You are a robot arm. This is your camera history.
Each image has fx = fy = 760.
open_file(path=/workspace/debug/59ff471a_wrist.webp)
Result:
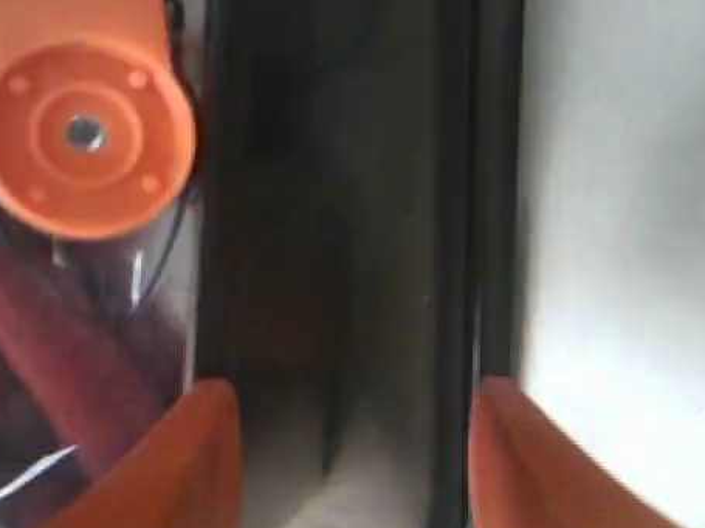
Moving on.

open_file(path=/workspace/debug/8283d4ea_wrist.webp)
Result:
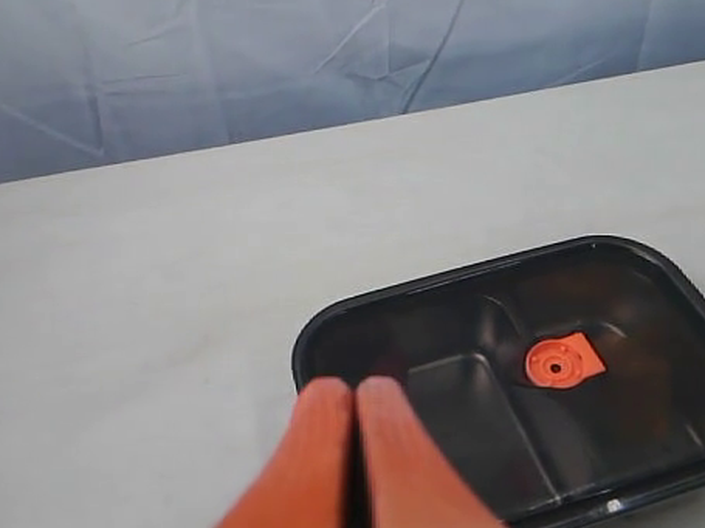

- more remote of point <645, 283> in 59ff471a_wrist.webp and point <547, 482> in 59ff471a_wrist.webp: point <645, 283> in 59ff471a_wrist.webp
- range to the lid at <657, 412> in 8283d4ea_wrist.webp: 416 mm
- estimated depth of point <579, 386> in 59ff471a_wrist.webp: 159 mm
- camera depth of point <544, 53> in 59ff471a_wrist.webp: 150 mm
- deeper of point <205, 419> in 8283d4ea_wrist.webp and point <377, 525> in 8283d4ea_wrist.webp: point <205, 419> in 8283d4ea_wrist.webp
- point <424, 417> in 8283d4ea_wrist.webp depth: 449 mm
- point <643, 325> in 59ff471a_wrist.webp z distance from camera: 149 mm
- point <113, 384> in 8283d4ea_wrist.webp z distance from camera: 481 mm
